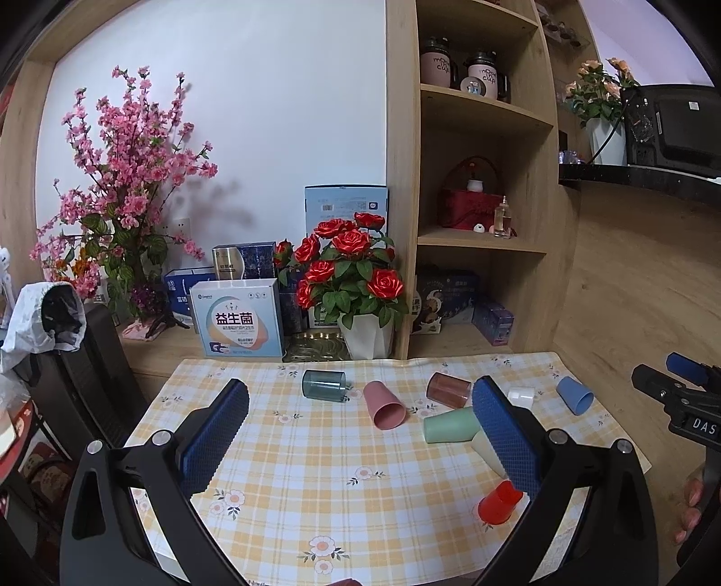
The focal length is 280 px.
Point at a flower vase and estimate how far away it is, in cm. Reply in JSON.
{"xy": [369, 341], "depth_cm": 73.9}
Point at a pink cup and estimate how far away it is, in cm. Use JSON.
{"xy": [394, 416], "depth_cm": 56.1}
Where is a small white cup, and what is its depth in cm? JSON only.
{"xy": [519, 395], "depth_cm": 54.6}
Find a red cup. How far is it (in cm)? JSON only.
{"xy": [496, 507], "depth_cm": 29.8}
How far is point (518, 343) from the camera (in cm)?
81.6
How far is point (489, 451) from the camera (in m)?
0.413
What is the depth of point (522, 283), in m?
0.792
